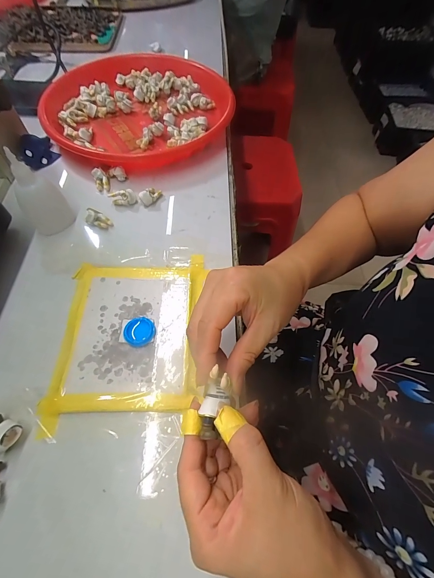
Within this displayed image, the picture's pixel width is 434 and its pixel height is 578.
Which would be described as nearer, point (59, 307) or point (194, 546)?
point (194, 546)

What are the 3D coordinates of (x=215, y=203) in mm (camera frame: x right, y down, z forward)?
(-2, -117, 363)

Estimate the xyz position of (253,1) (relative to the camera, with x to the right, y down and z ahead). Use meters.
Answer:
(0.125, -0.979, 0.908)

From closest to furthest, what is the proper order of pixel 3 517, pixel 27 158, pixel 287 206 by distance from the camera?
pixel 3 517 → pixel 27 158 → pixel 287 206

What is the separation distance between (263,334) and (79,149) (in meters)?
0.349

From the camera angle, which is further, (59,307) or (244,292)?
(59,307)

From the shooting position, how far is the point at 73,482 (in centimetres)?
22.0

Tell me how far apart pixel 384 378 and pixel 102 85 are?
0.599 m

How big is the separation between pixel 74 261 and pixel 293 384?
305 millimetres

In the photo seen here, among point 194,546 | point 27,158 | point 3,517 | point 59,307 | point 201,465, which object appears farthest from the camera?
point 27,158

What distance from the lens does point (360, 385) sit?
0.724ft

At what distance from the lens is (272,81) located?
116.6 centimetres

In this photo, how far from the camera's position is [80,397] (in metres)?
0.236

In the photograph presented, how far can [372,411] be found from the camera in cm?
20.6

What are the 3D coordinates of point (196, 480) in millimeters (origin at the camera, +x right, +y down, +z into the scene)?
(-12, 114, 159)

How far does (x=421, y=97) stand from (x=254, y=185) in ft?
6.280

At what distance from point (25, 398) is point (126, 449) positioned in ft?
0.326

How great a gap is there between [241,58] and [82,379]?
1258 mm

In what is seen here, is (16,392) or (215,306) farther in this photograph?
(16,392)

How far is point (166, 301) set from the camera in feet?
0.930

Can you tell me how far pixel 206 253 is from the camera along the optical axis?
0.319m

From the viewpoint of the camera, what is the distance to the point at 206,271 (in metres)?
0.306

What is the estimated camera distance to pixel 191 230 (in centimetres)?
33.6
